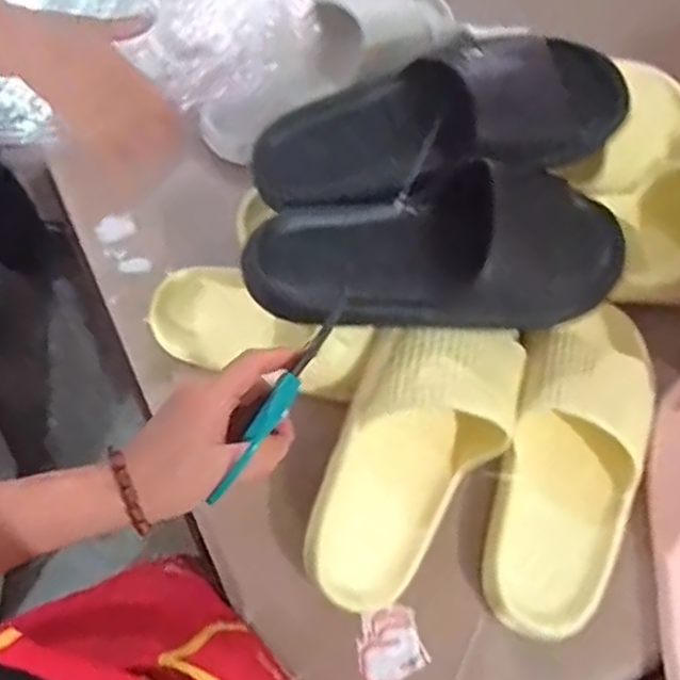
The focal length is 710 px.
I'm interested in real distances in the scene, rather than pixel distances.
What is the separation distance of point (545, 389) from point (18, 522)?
0.353m

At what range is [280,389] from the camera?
0.407 meters

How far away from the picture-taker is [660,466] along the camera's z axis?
0.539 metres

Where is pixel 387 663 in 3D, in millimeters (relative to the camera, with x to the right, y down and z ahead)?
(33, 228, 500)

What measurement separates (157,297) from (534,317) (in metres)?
0.296

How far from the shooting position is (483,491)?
531mm

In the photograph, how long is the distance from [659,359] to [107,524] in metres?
0.427

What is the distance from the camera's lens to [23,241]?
1.287m

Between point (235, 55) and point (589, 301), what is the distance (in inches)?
14.33

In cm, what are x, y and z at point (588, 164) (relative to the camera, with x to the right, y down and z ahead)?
(19.1, -13.5, 54.4)

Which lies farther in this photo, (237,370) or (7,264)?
(7,264)

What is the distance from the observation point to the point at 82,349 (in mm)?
1353

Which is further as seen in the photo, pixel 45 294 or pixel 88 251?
pixel 45 294

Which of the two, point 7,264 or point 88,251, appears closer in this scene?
point 88,251

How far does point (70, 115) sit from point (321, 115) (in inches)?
9.36

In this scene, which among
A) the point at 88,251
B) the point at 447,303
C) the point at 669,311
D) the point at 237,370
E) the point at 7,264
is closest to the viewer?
the point at 237,370

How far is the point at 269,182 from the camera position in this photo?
53.8 centimetres

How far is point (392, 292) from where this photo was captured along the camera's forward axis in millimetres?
490

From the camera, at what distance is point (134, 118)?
2.044 feet

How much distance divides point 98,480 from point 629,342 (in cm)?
40.8

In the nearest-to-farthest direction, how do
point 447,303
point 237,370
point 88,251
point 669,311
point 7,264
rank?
point 237,370 < point 447,303 < point 669,311 < point 88,251 < point 7,264

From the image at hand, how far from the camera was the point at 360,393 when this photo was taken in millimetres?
516

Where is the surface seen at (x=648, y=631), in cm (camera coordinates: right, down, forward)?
(22.1, 20.9, 50.7)
